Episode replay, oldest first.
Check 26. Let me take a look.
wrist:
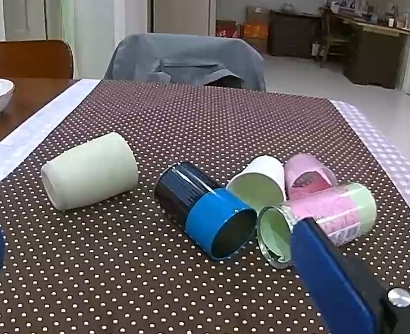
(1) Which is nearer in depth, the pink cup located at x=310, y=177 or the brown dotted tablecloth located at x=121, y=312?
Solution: The brown dotted tablecloth is closer.
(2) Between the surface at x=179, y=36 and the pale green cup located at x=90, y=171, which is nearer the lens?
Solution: That would be the pale green cup located at x=90, y=171.
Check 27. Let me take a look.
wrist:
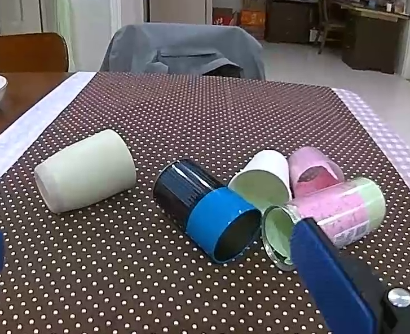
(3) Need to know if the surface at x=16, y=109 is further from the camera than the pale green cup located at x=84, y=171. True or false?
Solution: true
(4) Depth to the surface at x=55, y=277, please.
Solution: Roughly 11.9 inches.
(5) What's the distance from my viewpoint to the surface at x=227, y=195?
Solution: It's about 13.2 inches away.
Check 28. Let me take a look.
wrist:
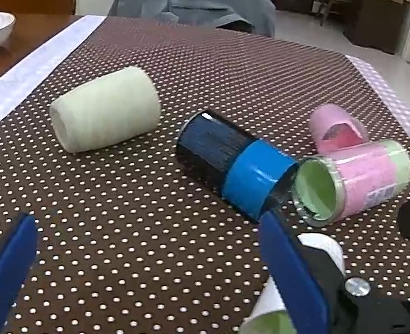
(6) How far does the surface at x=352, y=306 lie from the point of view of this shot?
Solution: Roughly 3.0 inches.
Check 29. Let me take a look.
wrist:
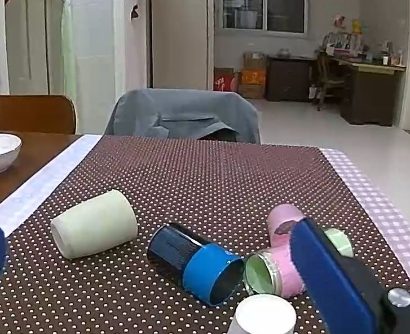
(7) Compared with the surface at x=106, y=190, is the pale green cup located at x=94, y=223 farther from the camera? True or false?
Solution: false
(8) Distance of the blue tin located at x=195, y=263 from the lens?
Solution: 15.0 inches.
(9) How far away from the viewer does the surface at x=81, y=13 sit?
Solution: Somewhere near 87.6 inches.
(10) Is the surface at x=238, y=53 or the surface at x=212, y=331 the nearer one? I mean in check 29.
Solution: That would be the surface at x=212, y=331.
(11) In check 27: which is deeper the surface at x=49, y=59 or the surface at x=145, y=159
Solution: My answer is the surface at x=49, y=59.
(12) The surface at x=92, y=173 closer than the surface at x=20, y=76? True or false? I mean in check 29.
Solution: true
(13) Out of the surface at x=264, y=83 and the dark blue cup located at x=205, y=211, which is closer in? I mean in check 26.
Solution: the dark blue cup located at x=205, y=211
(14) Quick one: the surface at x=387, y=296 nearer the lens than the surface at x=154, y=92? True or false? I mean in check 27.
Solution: true
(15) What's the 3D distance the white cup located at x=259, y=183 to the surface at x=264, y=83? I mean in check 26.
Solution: Roughly 29.9 inches in a straight line.
